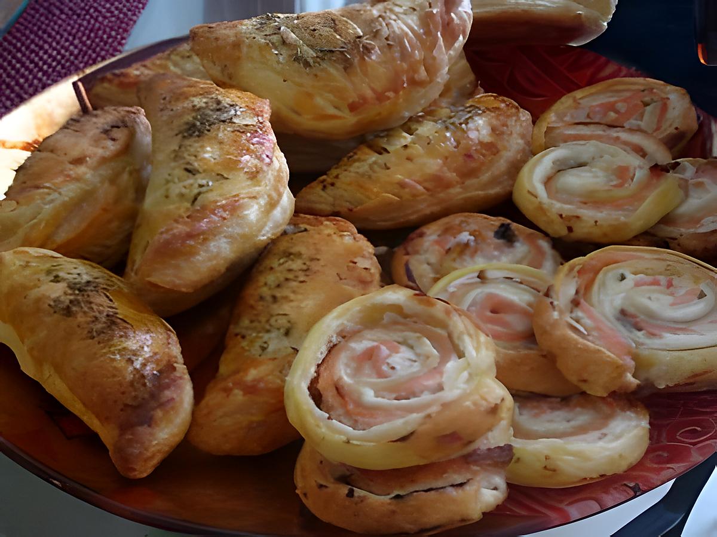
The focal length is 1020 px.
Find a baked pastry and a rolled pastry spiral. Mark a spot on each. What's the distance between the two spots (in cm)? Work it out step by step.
Baked pastry: at (204, 190), depth ≈ 36.8 cm
Rolled pastry spiral: at (394, 382), depth ≈ 31.9 cm
Offset across the image ≈ 9.3 cm
Depth offset = 36.8 − 31.9 = 4.9 cm
Straight-line distance = √(offset across the image² + depth offset²) = √(9.3² + 4.9²) = 10.5 cm
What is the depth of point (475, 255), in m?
0.40
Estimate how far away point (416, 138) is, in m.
0.43
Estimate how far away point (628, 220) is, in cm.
40.0
